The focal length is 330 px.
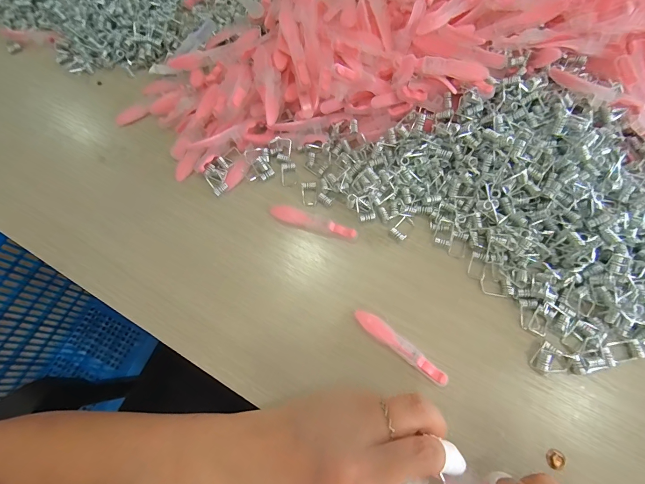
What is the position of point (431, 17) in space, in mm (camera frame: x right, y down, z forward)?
(91, -187, 278)

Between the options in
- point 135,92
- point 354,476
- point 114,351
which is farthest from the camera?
point 114,351

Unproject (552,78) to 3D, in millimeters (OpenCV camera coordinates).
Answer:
(203, -144, 293)

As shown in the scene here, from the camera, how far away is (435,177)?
29.8 centimetres

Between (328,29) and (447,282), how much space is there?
0.25 metres

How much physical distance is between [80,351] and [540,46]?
1.20 metres

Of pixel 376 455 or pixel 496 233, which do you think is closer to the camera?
pixel 376 455

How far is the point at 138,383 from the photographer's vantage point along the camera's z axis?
0.50 m

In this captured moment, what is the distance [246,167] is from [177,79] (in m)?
0.13

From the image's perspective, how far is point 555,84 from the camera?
29.5cm

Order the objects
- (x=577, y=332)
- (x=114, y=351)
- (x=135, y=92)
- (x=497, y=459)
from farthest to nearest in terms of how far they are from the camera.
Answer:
(x=114, y=351)
(x=135, y=92)
(x=577, y=332)
(x=497, y=459)

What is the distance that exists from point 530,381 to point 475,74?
250 mm

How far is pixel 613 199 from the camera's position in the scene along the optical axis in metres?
0.28

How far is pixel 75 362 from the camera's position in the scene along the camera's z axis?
939mm

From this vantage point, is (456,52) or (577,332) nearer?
(577,332)

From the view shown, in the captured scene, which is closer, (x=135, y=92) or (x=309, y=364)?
(x=309, y=364)

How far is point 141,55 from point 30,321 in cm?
84.0

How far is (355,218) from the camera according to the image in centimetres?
29.5

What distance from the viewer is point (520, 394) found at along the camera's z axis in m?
0.24

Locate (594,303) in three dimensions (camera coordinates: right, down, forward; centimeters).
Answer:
(20.7, 4.7, 25.4)

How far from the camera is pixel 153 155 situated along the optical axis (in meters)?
0.32

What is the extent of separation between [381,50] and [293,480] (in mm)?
325

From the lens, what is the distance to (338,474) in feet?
0.54
